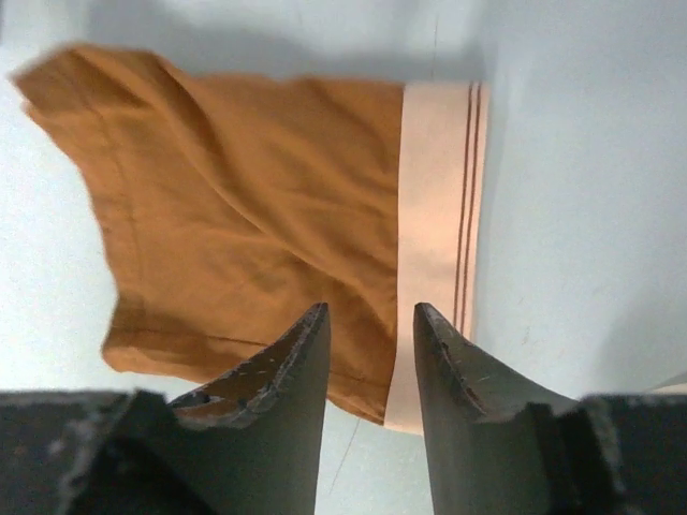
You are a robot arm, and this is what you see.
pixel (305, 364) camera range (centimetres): 10
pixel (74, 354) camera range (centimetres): 31
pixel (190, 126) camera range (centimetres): 23
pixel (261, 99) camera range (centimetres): 21
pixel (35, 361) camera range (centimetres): 32
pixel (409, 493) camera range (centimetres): 26
